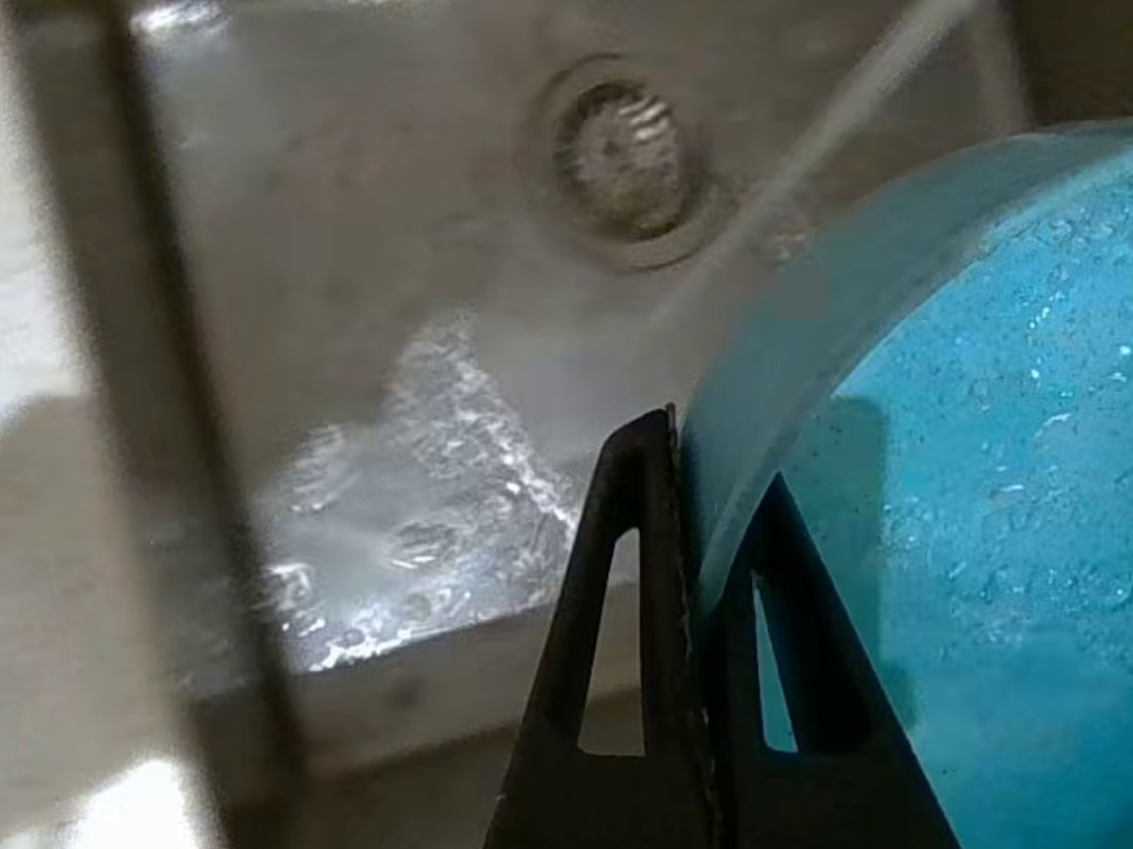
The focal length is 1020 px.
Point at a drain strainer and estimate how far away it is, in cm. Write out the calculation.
Position in the image: (621, 180)
Edges: (554, 81), (689, 252)
Size in pixels = sqrt((689 - 554)^2 + (252 - 81)^2) = 218 px
True size: about 11.2 cm
Depth = focal length * true size / size in pixels = 1020 * 11.2 / 218 = 52.4 cm
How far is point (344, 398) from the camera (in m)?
0.482
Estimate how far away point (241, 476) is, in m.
0.467
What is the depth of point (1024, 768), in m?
0.150
